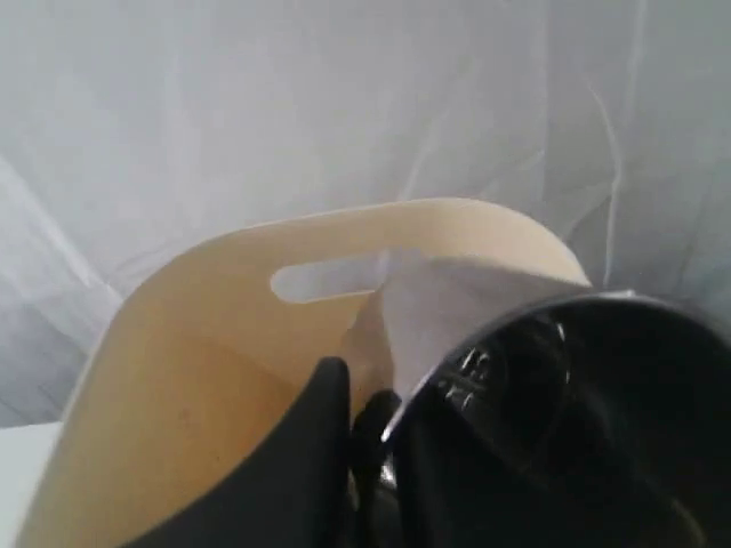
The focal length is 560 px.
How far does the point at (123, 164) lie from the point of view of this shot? 30.4 centimetres
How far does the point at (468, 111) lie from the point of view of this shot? 29.9 centimetres
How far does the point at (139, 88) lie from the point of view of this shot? 27.9 centimetres
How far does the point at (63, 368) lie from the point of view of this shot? 40.8 centimetres
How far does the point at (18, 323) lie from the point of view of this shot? 37.5 centimetres
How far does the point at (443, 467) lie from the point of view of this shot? 7.7 centimetres
